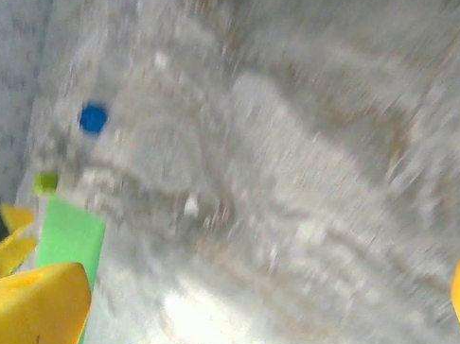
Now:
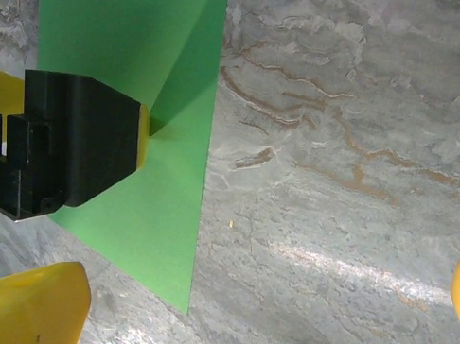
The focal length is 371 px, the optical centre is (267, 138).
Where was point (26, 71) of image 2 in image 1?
moved
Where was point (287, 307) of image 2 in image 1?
out of view
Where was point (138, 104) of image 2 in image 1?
moved
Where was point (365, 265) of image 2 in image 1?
out of view
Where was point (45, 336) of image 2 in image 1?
on the gripper
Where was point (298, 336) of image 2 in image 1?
out of view
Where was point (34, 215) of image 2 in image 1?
moved
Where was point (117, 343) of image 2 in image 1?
out of view
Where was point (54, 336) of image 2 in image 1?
on the gripper
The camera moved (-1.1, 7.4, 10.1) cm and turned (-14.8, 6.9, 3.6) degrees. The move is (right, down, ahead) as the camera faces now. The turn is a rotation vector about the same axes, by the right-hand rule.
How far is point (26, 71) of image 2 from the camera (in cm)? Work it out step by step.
In image 1: it moved, so can't triangulate
Depth by eye ≈ 15.8 cm
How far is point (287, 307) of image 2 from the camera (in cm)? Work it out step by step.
In image 1: out of view, so can't triangulate
Depth by eye ≈ 17.8 cm
